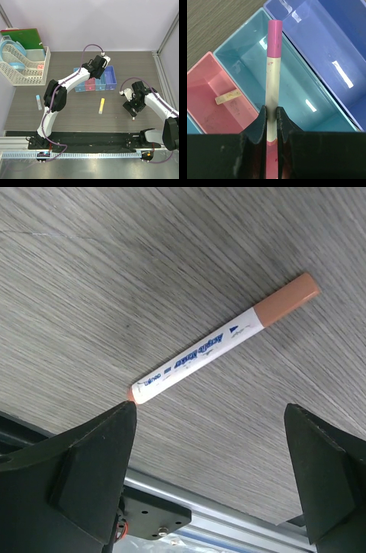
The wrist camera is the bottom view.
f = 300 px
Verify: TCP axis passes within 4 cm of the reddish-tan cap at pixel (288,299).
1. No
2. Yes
1

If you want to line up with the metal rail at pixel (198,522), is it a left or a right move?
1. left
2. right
1

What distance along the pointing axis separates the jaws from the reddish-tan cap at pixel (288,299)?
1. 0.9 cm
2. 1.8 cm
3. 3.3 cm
3

